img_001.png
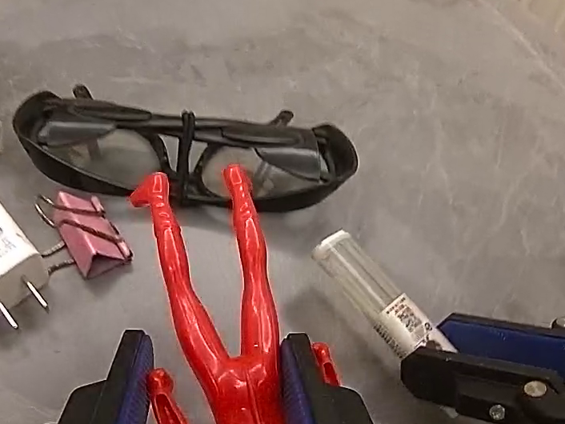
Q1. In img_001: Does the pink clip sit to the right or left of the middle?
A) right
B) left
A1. B

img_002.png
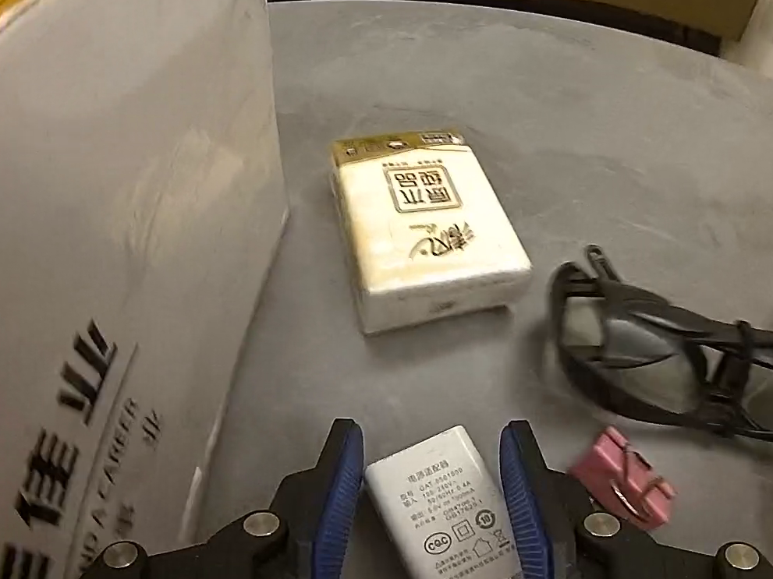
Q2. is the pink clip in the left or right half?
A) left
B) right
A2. B

